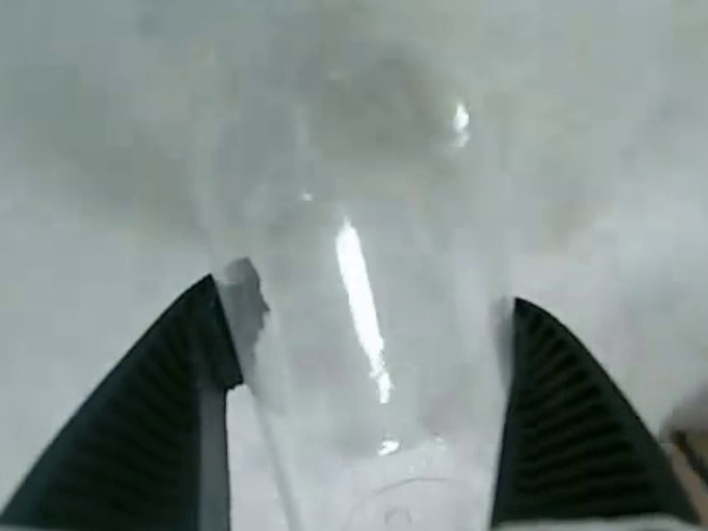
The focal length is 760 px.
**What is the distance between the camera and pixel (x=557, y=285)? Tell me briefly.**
Roughly 14 centimeters.

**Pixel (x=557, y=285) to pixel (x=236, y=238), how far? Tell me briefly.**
Best guess: 6 centimeters.

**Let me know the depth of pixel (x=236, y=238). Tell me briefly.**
14 centimeters, roughly.

